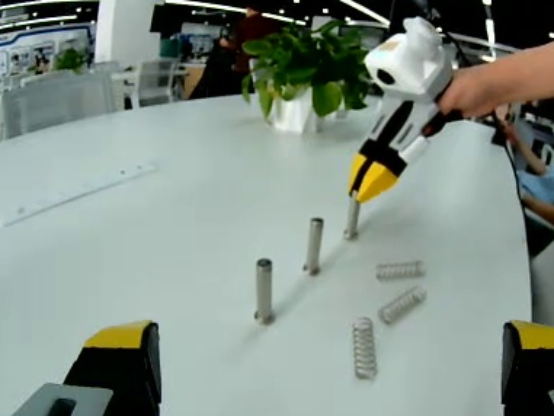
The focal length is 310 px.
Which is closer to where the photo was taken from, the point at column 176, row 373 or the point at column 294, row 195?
the point at column 176, row 373
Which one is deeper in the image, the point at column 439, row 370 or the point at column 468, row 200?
the point at column 468, row 200
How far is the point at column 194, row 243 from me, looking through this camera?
326 mm
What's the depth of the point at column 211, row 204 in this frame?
408 mm
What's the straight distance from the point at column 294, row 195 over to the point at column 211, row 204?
121 mm
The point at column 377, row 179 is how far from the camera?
306 mm
